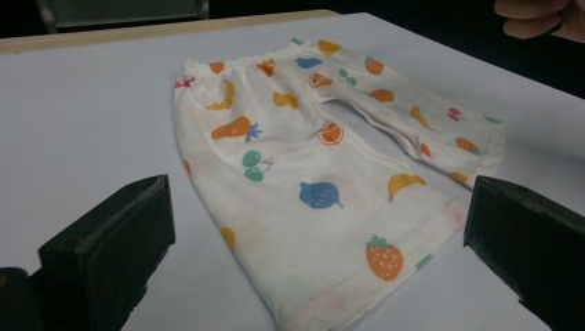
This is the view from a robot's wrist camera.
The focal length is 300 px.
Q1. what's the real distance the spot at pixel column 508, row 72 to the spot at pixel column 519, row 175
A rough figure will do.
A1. 12 inches

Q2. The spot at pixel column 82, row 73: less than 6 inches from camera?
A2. No

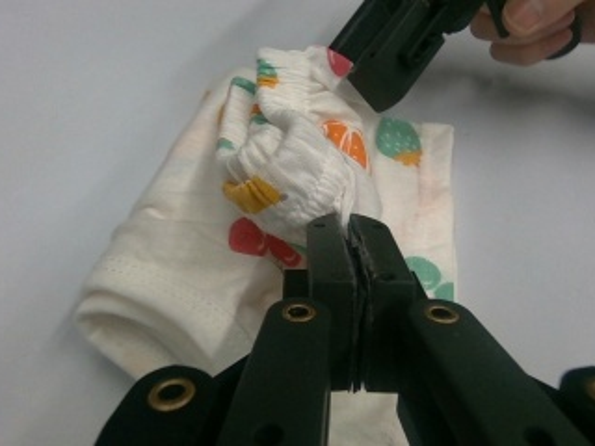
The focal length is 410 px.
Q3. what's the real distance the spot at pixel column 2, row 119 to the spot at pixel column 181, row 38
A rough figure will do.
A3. 4 inches

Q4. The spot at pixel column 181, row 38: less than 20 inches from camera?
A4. Yes

